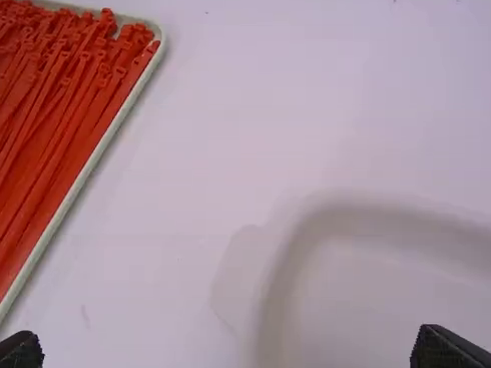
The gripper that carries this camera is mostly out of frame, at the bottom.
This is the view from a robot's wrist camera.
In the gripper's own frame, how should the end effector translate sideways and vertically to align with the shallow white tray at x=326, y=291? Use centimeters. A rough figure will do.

right 6, down 8

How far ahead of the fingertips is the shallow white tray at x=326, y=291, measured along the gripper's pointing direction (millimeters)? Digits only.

129

